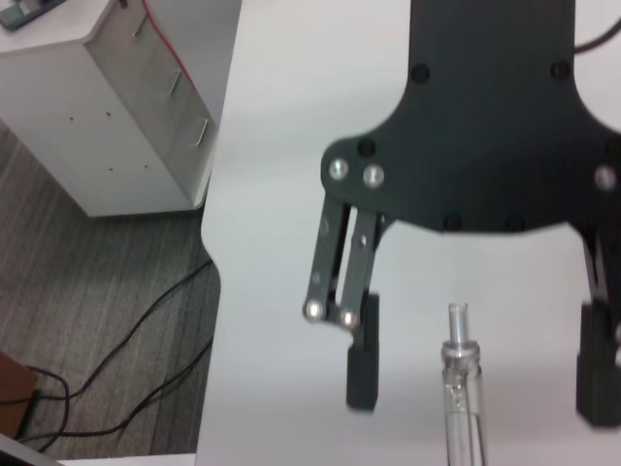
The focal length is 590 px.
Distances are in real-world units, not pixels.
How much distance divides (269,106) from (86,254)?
3.536 ft

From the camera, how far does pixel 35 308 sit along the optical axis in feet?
4.580

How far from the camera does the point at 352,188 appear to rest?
0.527ft

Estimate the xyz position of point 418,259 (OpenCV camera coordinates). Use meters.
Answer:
(0.067, 0.017, 0.390)

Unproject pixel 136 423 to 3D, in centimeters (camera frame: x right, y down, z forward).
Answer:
(-34.9, 36.6, 114.5)

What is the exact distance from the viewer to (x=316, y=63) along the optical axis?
0.545 meters

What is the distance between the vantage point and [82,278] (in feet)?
4.628

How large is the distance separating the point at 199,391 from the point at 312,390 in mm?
849

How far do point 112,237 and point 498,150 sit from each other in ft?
4.697

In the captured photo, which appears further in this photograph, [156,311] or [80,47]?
[156,311]

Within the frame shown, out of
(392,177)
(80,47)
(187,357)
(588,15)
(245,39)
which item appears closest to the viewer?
(392,177)

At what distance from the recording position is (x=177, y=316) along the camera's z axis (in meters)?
1.264

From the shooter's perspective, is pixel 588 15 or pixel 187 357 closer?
pixel 588 15

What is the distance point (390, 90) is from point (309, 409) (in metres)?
0.276

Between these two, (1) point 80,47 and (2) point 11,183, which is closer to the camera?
(1) point 80,47

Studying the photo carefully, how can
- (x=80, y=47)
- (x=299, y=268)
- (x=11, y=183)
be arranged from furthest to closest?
(x=11, y=183) → (x=80, y=47) → (x=299, y=268)

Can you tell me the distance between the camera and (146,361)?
1.218 metres

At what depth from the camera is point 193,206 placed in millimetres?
1370

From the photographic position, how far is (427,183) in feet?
0.506

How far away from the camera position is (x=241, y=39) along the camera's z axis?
1.975ft

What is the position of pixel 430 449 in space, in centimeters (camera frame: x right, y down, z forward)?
(6.0, 11.5, 31.6)

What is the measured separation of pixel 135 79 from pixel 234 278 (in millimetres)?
861

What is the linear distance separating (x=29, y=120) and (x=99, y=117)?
16.1cm
